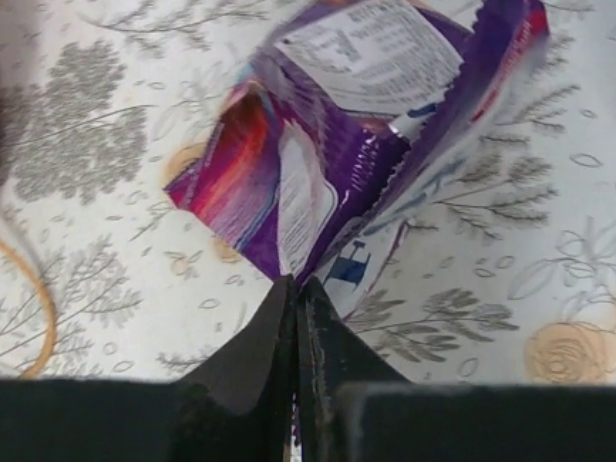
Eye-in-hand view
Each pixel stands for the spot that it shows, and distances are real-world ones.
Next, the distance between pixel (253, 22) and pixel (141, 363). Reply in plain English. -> Roughly 16.9 cm in a straight line.
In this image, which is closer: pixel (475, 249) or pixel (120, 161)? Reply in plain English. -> Pixel (475, 249) is nearer the lens.
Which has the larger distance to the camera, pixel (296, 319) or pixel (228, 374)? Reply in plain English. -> Pixel (296, 319), it's more distant.
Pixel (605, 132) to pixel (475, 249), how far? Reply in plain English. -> About 6.3 cm, straight-line.
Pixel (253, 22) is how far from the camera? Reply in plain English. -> Approximately 25.8 cm.
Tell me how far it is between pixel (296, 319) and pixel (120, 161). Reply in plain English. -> Approximately 19.2 cm.
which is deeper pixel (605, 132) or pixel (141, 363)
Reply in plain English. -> I think pixel (141, 363).
